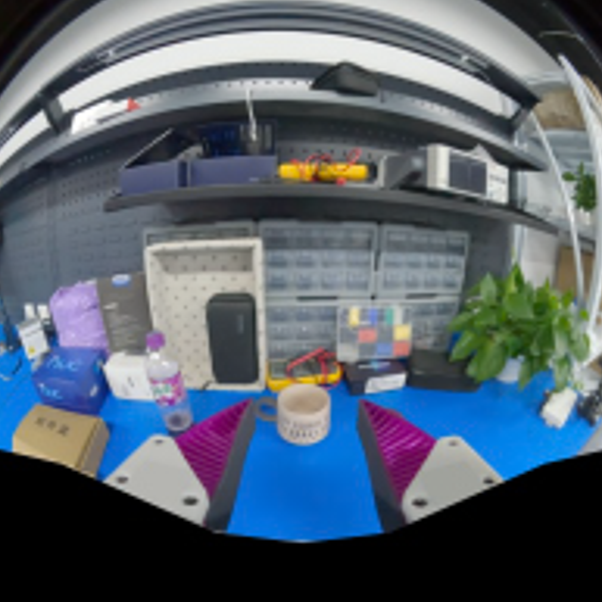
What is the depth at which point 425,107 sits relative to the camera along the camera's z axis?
629mm

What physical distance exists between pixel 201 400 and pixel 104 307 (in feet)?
1.06

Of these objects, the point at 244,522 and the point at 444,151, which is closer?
the point at 244,522

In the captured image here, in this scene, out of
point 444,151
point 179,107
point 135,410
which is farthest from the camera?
point 135,410

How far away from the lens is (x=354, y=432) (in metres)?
0.50

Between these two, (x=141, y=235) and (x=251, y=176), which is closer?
(x=251, y=176)

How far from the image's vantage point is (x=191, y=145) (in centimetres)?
56.6

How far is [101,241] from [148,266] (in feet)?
1.37

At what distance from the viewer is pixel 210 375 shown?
662mm

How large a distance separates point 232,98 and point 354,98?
26.2 cm

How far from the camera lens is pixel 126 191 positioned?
0.45 meters

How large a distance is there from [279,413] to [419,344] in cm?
48.0

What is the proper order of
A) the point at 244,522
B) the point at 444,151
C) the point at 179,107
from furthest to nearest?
the point at 179,107 > the point at 444,151 > the point at 244,522

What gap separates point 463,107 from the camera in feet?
2.07

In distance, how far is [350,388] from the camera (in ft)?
1.99

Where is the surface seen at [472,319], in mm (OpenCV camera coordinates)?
(445, 51, 607)

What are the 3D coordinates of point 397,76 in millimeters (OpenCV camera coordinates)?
(299, -695, 581)

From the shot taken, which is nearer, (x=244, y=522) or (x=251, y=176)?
(x=244, y=522)

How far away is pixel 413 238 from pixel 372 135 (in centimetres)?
33.9

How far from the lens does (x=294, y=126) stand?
0.65m

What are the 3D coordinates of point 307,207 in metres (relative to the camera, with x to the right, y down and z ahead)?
(0.017, -0.265, 0.743)

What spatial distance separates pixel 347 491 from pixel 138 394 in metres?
0.50

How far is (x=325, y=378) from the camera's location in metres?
0.62
